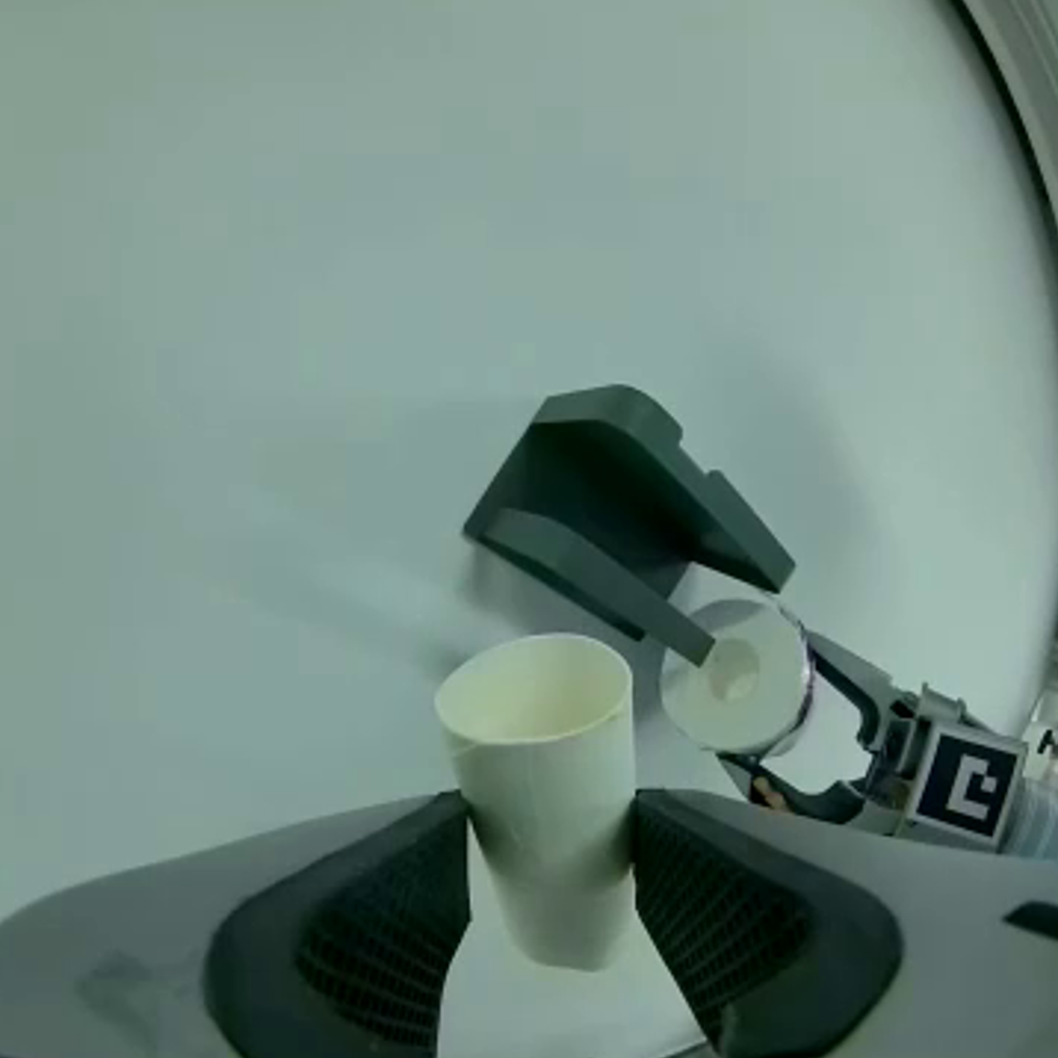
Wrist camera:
(1) check: width of the bare cardboard core @ [763, 704] < 15 centimetres?
Solution: yep
(2) How far back from the lens is the bare cardboard core @ [763, 704] in centimeters?
Solution: ~26.2 centimetres
